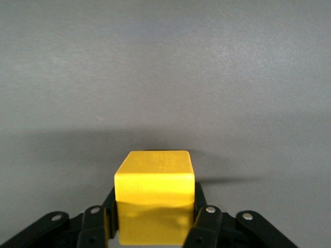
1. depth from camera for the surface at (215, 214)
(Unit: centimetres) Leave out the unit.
11
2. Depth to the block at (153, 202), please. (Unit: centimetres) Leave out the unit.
12
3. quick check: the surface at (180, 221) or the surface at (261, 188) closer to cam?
surface at (180, 221)
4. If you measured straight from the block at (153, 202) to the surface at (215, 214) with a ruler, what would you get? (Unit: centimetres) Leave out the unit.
4
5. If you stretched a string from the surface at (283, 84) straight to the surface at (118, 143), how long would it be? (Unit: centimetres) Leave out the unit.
16
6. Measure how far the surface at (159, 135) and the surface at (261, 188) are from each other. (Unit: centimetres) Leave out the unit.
11
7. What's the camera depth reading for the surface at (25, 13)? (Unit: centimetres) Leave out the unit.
17
